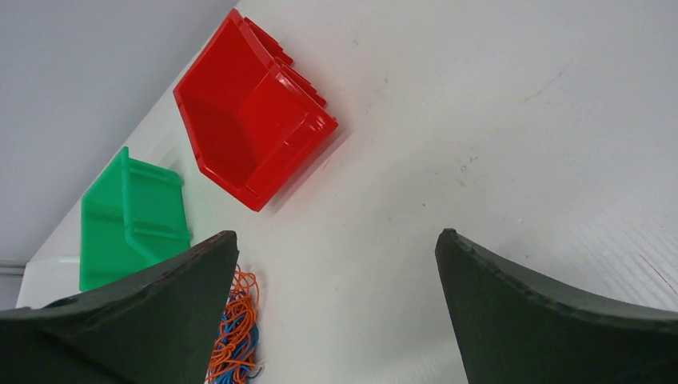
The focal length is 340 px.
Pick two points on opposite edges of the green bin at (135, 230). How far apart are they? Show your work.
True span ~ 14.6 cm
Edges: (81, 219), (185, 219)
Span in the image = 185 - 81 = 104 px
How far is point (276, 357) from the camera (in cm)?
31.8
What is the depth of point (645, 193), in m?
0.195
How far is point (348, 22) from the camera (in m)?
0.376
